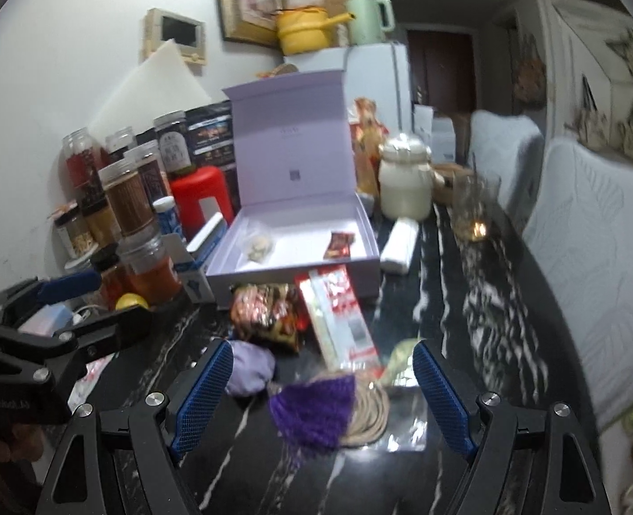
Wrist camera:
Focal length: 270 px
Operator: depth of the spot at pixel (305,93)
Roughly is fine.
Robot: 46 cm
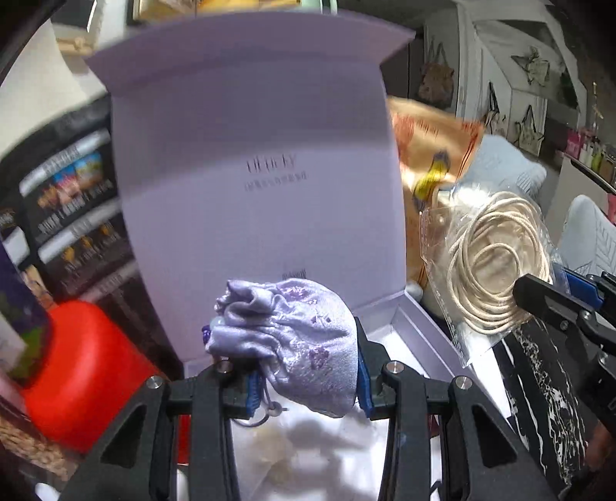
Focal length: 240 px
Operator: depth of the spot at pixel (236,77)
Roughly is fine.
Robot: 12 cm
